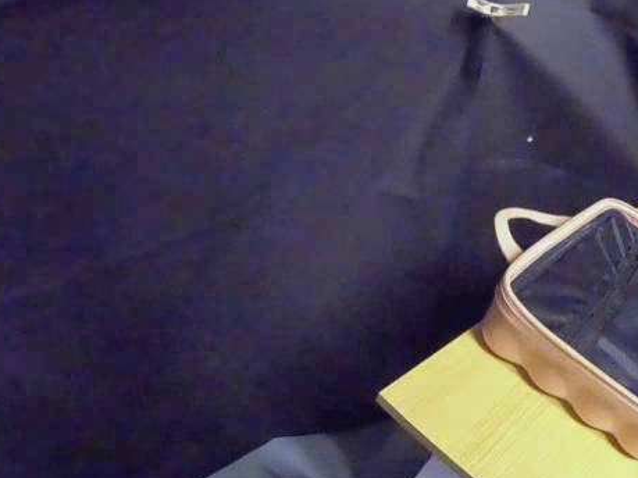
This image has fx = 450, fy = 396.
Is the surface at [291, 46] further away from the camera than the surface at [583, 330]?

yes

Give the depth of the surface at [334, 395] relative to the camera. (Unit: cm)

93.7

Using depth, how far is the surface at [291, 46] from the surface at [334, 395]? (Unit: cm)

78.0

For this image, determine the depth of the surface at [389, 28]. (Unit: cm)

51.1

